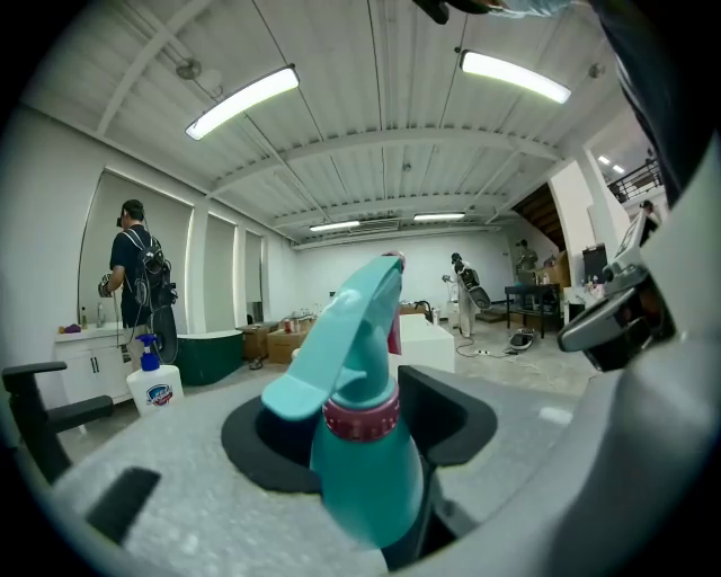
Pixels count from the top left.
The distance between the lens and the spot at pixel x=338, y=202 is 3.406 m.
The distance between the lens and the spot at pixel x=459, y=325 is 3.296 m.
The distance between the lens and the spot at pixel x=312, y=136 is 1.678 m.
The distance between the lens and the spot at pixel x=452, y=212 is 3.397 m.
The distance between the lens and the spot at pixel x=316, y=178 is 2.556 m.
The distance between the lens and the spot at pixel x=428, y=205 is 3.377 m.
